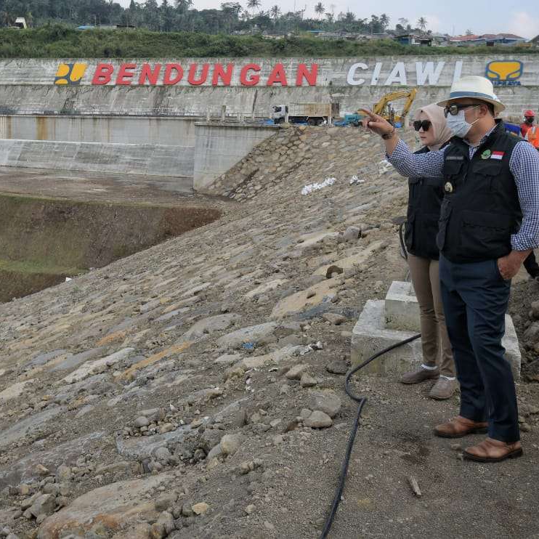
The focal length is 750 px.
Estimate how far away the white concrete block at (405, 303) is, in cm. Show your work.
Endpoints: (402, 281), (402, 330)
Physical span ~ 35.2 cm
Span in pixels = 330 - 281 = 49 px
Distance = focal length * physical span / span in pixels = 750 * 35.2 / 49 = 538.8 cm
